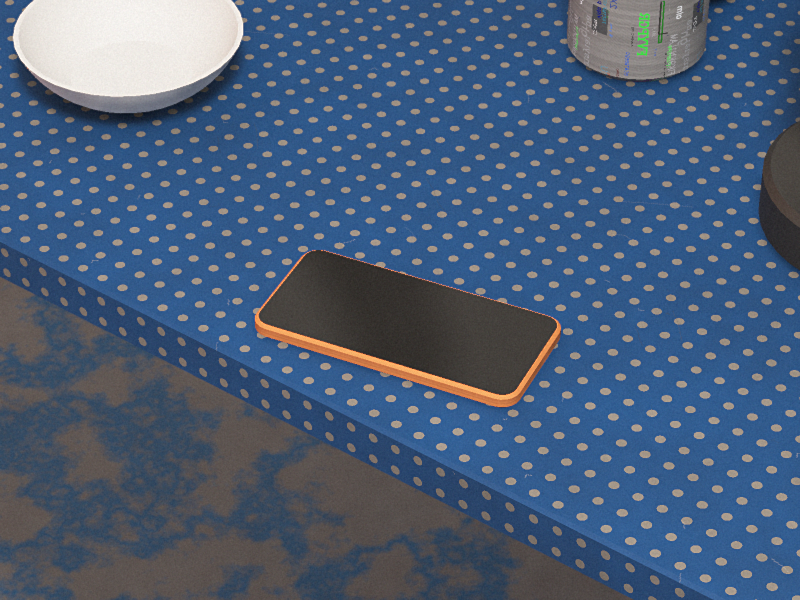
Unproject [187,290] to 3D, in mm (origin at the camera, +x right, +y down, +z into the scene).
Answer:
(-114, -5, 1496)

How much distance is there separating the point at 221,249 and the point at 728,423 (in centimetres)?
30.0

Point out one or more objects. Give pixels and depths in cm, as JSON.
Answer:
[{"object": "bowl", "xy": [127, 49], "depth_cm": 166.7}]

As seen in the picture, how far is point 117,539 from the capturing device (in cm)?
242.3

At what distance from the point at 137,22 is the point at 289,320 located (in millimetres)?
296

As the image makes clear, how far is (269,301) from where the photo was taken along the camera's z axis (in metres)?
1.475

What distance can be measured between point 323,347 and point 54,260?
16.8cm

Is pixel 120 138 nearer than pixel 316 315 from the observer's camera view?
No

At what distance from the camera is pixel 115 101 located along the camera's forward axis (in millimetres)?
1581

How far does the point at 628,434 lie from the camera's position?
1.406 meters

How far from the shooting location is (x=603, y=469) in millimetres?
1386

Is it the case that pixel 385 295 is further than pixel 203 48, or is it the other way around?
pixel 203 48

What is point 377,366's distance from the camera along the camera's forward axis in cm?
144.0

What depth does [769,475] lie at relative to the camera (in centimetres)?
138.3

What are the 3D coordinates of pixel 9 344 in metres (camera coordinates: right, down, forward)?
(-0.368, 0.042, 2.627)

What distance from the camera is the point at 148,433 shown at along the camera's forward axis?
2530 millimetres

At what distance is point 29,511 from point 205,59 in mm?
890

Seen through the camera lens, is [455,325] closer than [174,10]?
Yes
